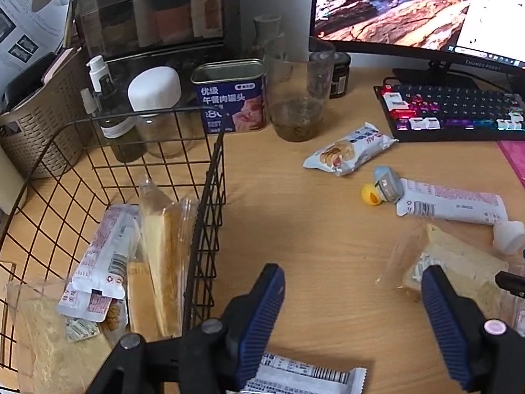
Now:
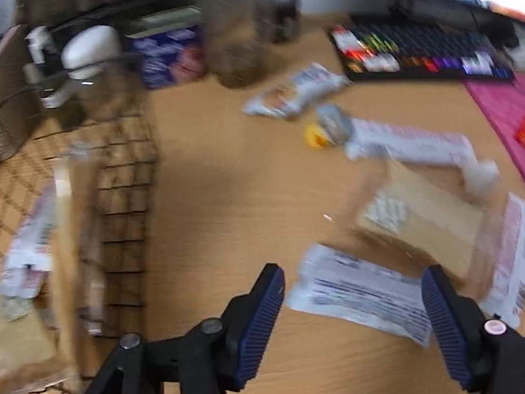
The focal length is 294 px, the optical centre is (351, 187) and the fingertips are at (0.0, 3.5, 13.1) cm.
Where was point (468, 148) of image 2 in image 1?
[501, 207]
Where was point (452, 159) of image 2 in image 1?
[486, 218]
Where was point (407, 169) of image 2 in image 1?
[444, 229]
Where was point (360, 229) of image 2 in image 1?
[407, 282]
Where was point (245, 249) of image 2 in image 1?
[307, 293]
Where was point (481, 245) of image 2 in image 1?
[507, 294]
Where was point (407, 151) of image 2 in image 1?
[448, 210]
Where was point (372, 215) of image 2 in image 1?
[415, 273]
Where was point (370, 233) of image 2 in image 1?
[412, 290]
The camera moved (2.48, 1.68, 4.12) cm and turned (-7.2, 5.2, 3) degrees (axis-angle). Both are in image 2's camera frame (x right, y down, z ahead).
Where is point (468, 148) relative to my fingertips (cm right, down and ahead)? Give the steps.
Same point in image 1: (501, 207)
Lens distortion: too large to triangulate
Depth by eye ≈ 32.7 cm
Right of the camera ≈ 13.9 cm
Down from the camera ≈ -4.6 cm
From the fingertips = (right, down, depth) - fingertips = (13.9, -4.6, 32.7) - (0.0, 3.5, 13.1) = (13.9, -8.1, 19.6) cm
Would the fingertips close on that exact spot? no
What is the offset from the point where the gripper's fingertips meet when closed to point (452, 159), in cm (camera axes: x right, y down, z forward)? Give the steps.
Same point in image 1: (486, 218)
Lens distortion: too large to triangulate
Depth by eye ≈ 31.2 cm
Right of the camera ≈ 11.3 cm
Down from the camera ≈ -3.1 cm
From the fingertips = (right, down, depth) - fingertips = (11.3, -3.1, 31.2) - (0.0, 3.5, 13.1) = (11.3, -6.6, 18.1) cm
Would the fingertips close on that exact spot? no
